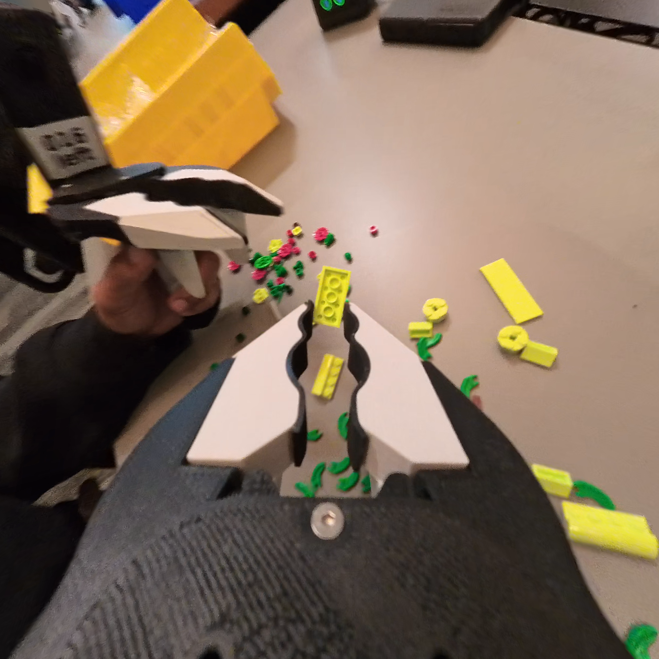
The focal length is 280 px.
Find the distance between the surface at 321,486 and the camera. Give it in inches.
The camera is 7.7 inches from the surface at 321,486.
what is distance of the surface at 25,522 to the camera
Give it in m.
Estimated at 0.247 metres.
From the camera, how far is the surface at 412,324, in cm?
Depth: 20.5 centimetres.
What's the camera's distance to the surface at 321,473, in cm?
That's 19.9 centimetres.
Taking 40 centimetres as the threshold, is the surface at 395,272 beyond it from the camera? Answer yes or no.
No.
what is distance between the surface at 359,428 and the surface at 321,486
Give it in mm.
Roughly 151 millimetres in a straight line.
